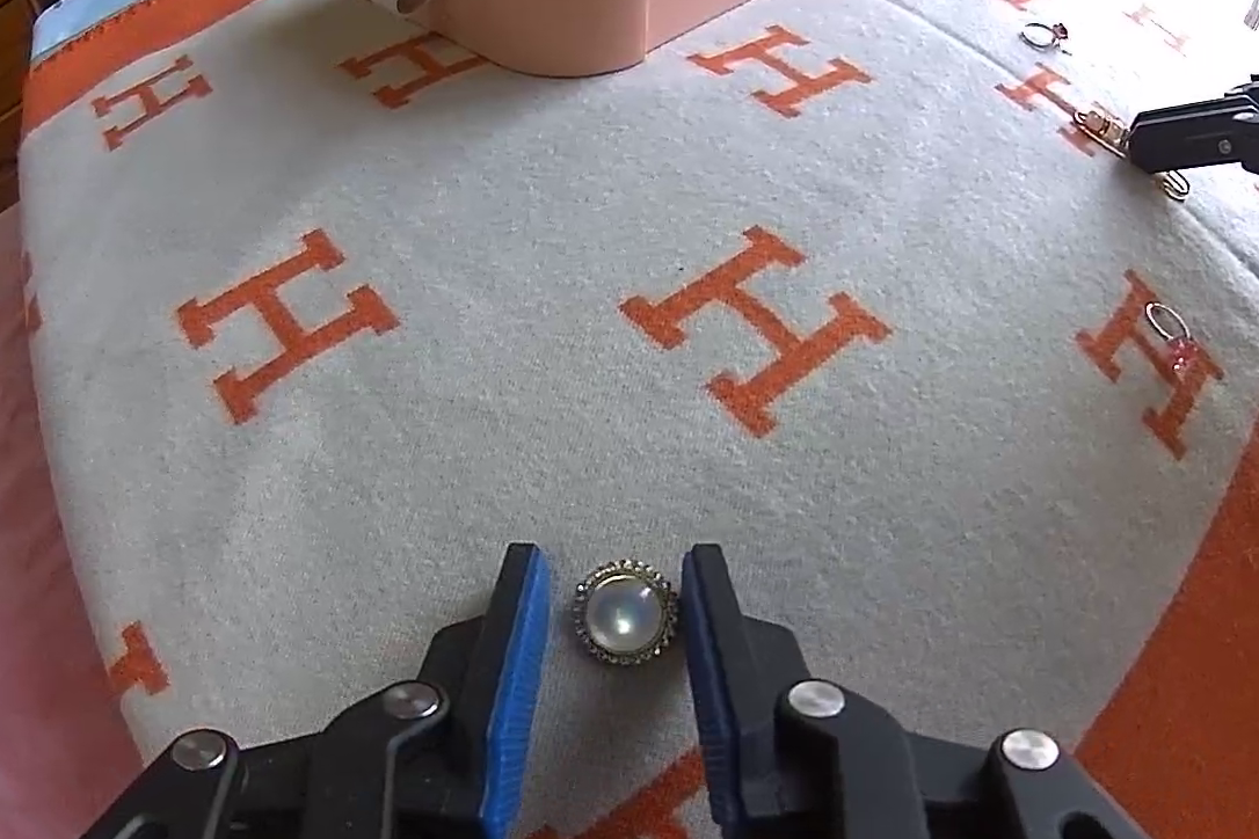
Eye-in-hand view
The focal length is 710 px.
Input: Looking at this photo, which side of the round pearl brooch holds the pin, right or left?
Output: right
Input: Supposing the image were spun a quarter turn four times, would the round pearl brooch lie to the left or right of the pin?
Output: left
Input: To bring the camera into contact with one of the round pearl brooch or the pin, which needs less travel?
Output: the round pearl brooch
